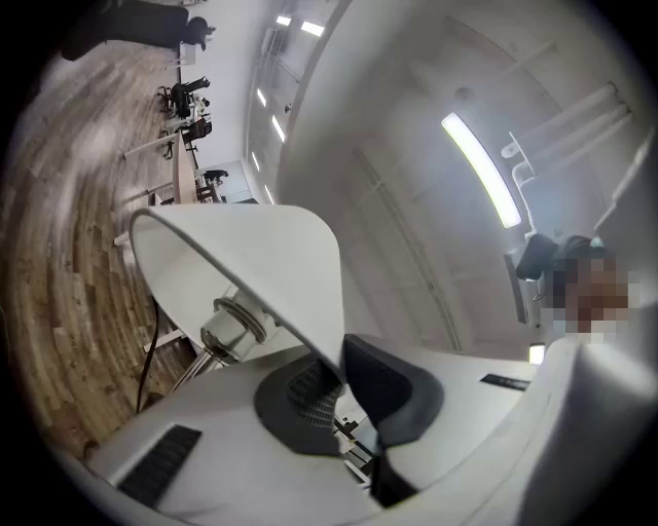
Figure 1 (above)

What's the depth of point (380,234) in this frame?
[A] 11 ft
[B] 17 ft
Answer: [A] 11 ft
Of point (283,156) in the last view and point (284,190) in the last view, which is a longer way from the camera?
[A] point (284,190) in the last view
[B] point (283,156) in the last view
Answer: [A] point (284,190) in the last view
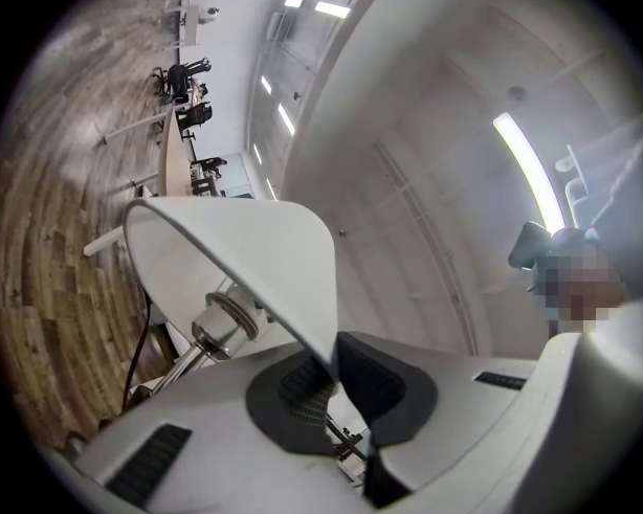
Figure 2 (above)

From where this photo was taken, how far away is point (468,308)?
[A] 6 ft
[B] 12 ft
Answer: [A] 6 ft
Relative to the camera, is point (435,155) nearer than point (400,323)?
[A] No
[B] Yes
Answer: [B] Yes
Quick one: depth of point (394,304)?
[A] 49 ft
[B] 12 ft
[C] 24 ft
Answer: [B] 12 ft
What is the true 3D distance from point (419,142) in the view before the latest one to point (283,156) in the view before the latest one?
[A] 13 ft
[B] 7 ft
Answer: [B] 7 ft
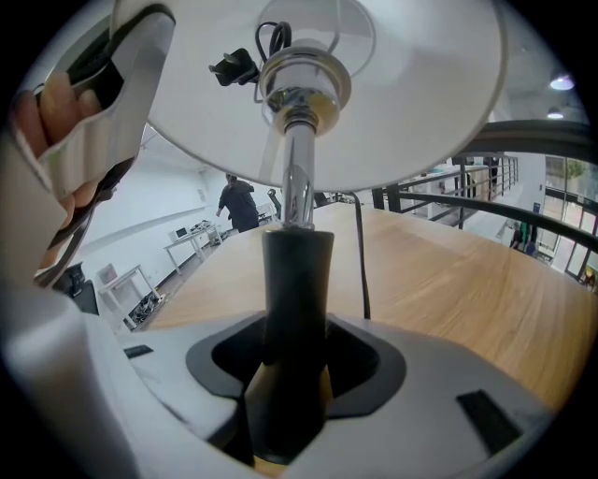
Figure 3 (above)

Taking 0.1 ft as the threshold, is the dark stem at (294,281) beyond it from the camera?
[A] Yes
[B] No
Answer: [A] Yes
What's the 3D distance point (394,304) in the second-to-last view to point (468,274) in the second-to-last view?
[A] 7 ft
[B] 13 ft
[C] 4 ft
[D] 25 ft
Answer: [A] 7 ft
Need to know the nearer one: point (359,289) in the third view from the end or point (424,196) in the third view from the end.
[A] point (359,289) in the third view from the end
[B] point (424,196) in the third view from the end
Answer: [B] point (424,196) in the third view from the end
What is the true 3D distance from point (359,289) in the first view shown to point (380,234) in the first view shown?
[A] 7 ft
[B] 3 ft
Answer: [A] 7 ft
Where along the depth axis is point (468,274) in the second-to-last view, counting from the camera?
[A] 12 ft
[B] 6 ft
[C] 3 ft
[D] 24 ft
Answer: [B] 6 ft
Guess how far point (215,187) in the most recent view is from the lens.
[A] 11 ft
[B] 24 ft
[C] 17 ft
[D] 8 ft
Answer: [C] 17 ft
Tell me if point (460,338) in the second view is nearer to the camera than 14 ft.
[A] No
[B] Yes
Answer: [B] Yes
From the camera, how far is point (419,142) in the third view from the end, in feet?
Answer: 6 ft.
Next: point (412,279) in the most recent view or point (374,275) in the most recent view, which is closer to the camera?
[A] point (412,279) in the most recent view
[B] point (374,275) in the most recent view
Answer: [A] point (412,279) in the most recent view
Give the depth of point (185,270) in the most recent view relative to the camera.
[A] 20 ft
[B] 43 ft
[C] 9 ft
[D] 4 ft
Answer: [C] 9 ft
